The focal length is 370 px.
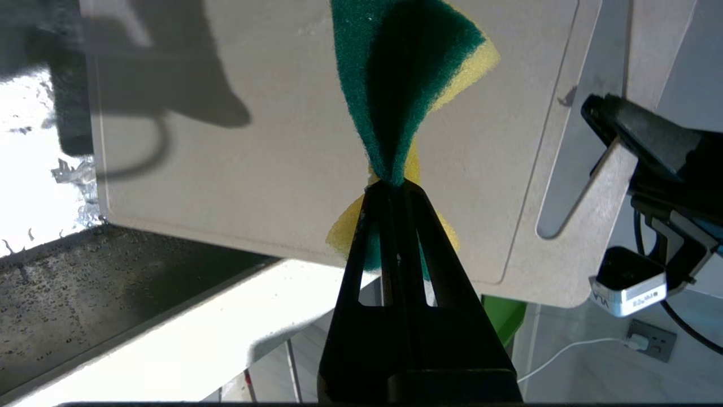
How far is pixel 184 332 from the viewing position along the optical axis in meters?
0.319

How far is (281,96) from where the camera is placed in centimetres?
24.9

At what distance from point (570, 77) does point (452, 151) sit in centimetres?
7.7

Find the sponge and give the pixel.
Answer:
[406,74]

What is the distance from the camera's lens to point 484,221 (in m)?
0.237

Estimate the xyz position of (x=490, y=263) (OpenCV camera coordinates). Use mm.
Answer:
(86, 36, 244)

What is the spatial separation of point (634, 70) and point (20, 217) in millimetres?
556

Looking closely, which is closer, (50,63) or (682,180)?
(682,180)

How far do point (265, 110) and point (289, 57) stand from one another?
0.126 feet

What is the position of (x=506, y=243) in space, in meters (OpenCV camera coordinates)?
(0.095, 0.023, 0.239)

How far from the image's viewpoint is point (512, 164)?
0.226 m

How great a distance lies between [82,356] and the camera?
0.909 feet

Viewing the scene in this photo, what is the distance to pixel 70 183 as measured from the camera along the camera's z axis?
41.4cm

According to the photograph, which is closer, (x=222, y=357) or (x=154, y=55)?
(x=154, y=55)

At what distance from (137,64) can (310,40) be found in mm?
134

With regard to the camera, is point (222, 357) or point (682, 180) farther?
point (222, 357)

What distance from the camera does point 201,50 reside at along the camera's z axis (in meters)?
0.254

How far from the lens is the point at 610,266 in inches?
9.64

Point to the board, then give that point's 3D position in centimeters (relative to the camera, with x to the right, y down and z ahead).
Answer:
(255, 141), at (-7.4, -4.7, 25.9)
